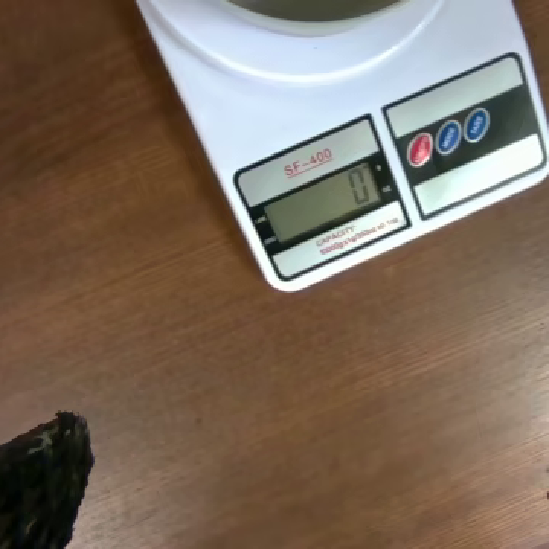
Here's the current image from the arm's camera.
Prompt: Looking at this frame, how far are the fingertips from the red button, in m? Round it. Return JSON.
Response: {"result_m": 0.17}

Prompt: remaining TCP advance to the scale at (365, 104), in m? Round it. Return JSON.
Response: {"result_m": 0.16}

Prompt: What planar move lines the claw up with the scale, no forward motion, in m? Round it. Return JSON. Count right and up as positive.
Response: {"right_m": 0.02, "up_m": 0.04}

